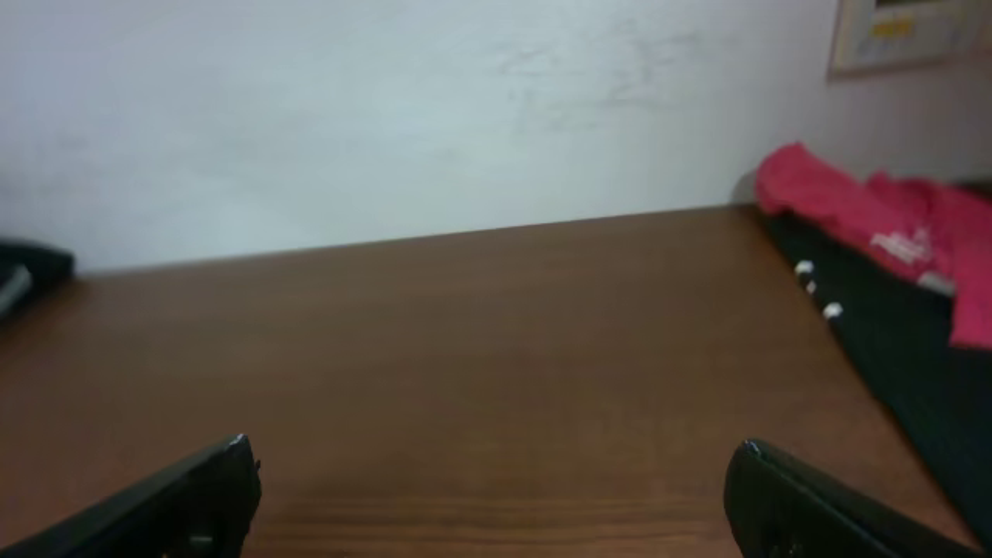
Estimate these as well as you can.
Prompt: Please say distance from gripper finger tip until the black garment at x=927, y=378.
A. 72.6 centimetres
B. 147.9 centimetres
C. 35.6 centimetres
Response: C. 35.6 centimetres

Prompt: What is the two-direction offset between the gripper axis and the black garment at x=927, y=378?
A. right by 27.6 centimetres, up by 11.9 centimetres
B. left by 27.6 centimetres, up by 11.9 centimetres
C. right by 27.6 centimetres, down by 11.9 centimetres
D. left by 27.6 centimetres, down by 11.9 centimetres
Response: C. right by 27.6 centimetres, down by 11.9 centimetres

